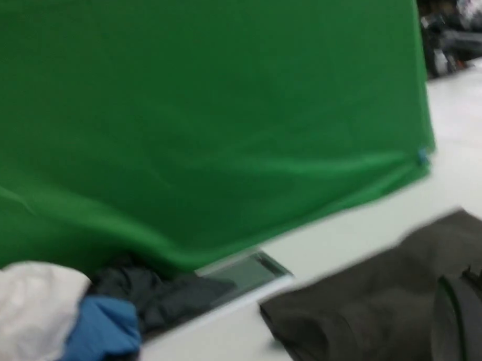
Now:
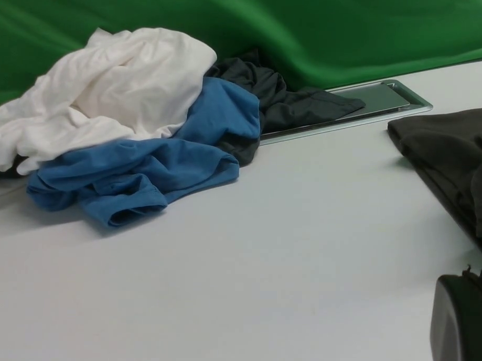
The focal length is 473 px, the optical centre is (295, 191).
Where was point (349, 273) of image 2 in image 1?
out of view
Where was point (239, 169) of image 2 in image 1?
out of view
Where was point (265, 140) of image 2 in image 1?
[146, 343]
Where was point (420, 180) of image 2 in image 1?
[292, 360]
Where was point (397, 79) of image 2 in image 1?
[261, 247]
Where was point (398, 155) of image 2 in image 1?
[271, 337]
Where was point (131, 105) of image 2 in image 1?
[6, 349]
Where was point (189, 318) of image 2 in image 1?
out of view
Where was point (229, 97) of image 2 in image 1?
[105, 315]
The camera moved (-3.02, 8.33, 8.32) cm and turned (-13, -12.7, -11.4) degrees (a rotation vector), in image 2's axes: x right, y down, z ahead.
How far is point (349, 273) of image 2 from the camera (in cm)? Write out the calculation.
Same point in image 1: out of view, so can't triangulate
Depth ≈ 35.0 cm
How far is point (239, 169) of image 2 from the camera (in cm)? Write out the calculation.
Same point in image 1: out of view, so can't triangulate
Depth ≈ 49.6 cm
